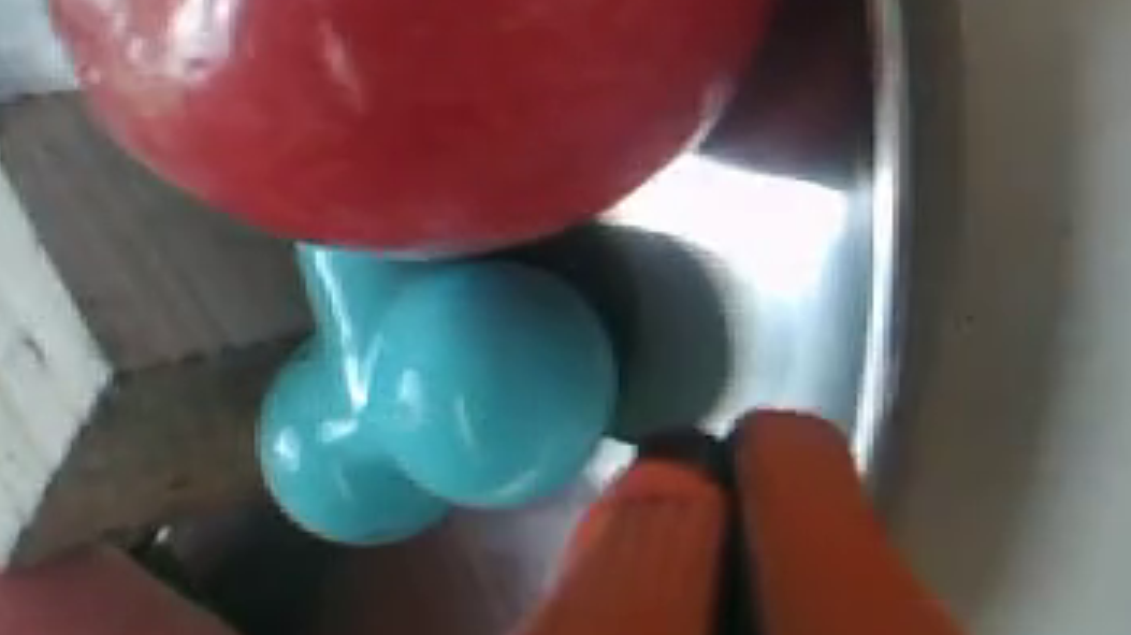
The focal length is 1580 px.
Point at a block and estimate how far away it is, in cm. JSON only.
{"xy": [82, 330], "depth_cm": 21.9}
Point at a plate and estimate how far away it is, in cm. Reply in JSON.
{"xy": [755, 282], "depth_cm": 19.9}
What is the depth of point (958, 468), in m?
0.190
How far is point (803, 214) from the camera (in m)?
0.192
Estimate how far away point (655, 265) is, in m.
0.211
